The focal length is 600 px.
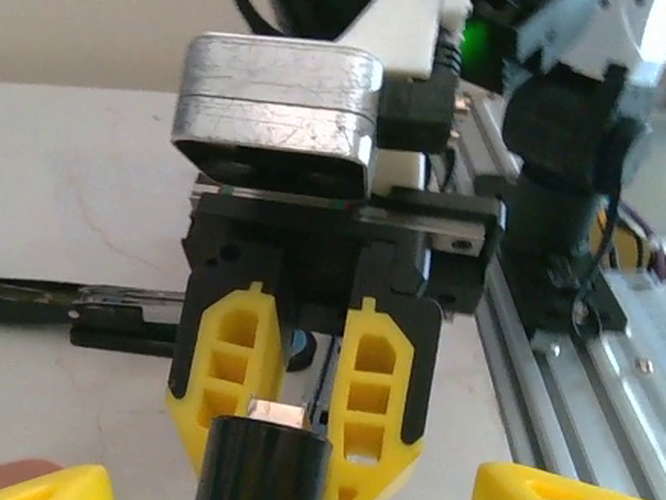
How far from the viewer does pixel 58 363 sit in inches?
13.53

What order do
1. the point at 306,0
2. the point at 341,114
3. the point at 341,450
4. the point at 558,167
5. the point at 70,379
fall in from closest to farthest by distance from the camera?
the point at 341,114
the point at 341,450
the point at 306,0
the point at 70,379
the point at 558,167

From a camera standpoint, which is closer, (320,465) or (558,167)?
(320,465)

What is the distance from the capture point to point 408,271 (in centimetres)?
16.7

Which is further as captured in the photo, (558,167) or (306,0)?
(558,167)

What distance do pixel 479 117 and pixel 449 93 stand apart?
582mm

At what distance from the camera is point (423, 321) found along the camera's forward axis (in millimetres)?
163

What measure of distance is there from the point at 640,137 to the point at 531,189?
0.241 feet

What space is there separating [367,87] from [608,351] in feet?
1.121

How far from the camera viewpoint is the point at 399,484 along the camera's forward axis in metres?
0.157

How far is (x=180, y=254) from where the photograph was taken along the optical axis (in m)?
0.439

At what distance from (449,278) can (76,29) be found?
2.136 ft

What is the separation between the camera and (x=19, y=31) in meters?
0.683

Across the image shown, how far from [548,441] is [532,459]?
0.053ft

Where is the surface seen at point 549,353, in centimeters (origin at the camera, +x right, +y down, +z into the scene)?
(13.9, 6.7, 39.4)

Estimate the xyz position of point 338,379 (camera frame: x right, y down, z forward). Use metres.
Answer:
(0.001, 0.035, 0.159)

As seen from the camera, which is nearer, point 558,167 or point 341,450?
point 341,450

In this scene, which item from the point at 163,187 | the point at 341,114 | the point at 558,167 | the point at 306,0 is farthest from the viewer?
the point at 163,187

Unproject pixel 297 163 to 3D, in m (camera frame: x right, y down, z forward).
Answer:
(-0.008, -0.018, 0.128)

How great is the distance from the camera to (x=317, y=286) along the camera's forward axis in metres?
0.189

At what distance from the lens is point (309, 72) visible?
120mm

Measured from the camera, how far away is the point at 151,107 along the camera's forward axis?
63.6 centimetres

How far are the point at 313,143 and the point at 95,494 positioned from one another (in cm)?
7.3
